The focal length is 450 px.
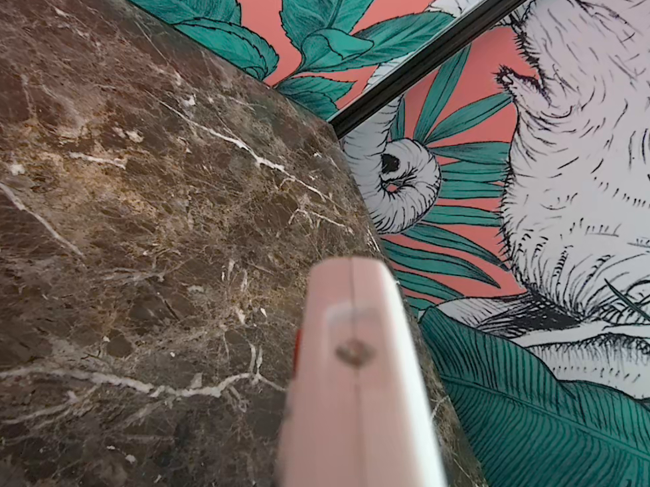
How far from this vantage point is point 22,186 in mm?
278

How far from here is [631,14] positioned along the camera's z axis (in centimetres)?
64.2

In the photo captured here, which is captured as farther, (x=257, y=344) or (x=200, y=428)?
(x=257, y=344)

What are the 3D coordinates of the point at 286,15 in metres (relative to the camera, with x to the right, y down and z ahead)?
(-0.052, -0.297, 0.613)

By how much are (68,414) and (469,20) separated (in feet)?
2.54

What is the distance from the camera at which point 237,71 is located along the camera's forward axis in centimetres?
59.1

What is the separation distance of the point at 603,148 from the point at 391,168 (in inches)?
13.62

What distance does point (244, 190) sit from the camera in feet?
1.57

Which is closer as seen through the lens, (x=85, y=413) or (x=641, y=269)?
(x=85, y=413)

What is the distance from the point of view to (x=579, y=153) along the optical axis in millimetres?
665

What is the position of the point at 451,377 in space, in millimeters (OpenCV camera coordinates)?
(213, 207, 747)

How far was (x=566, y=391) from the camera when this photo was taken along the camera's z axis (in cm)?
65.6

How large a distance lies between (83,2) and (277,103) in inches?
11.48

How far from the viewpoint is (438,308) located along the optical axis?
0.77 m

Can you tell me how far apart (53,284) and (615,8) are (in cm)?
80.2

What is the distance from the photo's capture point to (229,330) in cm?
36.5

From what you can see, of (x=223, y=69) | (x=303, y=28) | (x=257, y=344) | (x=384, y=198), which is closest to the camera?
(x=257, y=344)

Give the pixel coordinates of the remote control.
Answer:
(356, 392)
